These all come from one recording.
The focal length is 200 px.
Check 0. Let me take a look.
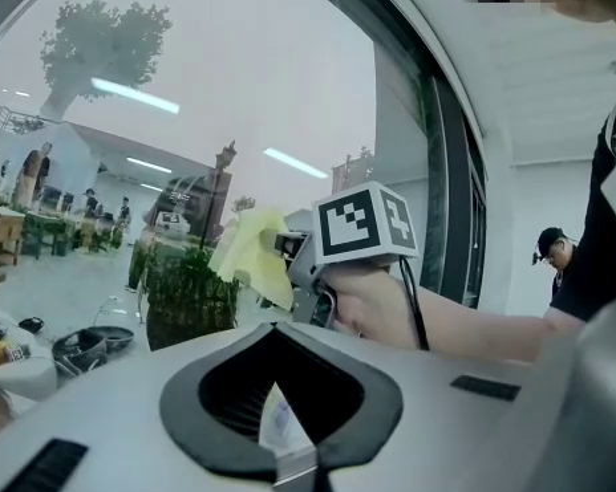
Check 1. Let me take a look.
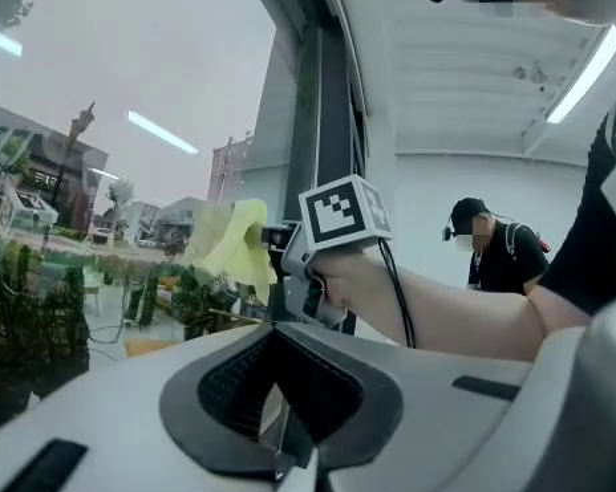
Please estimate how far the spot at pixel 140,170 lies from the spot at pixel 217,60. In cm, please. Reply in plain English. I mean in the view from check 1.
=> The 3D distance between the spot at pixel 140,170 and the spot at pixel 217,60 comes to 41.4 centimetres.
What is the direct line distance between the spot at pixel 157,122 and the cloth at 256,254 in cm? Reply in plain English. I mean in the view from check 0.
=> The distance of the spot at pixel 157,122 from the cloth at 256,254 is about 48.2 centimetres.
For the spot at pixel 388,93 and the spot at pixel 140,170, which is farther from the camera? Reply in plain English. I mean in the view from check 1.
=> Comparing how far the spot at pixel 388,93 and the spot at pixel 140,170 are from the camera, the farther is the spot at pixel 388,93.
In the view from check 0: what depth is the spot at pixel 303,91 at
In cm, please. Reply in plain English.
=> The depth of the spot at pixel 303,91 is 61.1 centimetres.
